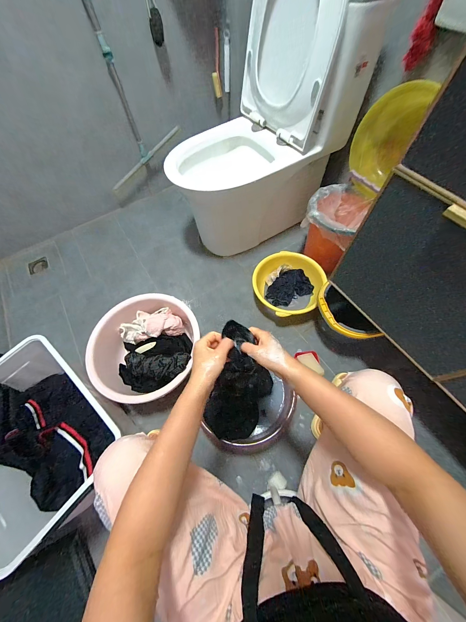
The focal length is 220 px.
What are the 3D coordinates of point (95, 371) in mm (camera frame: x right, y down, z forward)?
(-463, 206, 759)

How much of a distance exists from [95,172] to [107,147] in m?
0.14

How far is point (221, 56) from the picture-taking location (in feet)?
3.08

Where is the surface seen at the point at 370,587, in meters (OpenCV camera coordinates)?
(0.202, 0.405, 0.329)

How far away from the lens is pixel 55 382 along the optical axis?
744 mm

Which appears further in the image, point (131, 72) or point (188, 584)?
point (131, 72)

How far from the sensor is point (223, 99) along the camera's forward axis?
3.515 feet

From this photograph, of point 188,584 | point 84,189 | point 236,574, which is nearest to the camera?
point 188,584

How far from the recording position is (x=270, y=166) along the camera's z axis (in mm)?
841

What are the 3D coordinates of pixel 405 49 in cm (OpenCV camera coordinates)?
(47.1, -71.3, 61.4)

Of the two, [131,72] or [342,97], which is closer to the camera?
[342,97]

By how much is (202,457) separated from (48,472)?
1.408 feet

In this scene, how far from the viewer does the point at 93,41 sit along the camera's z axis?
0.79 meters

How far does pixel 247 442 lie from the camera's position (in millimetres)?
697

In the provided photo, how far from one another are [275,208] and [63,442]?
116.2cm

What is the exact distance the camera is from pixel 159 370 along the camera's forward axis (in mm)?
746

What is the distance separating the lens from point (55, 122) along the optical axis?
93.6 cm

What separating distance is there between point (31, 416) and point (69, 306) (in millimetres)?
511

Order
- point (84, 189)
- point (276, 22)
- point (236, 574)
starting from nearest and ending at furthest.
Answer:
1. point (236, 574)
2. point (276, 22)
3. point (84, 189)

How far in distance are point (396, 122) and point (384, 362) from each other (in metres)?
0.78

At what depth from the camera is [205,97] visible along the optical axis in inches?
41.87

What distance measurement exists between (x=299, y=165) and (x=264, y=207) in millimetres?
206

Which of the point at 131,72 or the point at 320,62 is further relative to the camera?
the point at 131,72
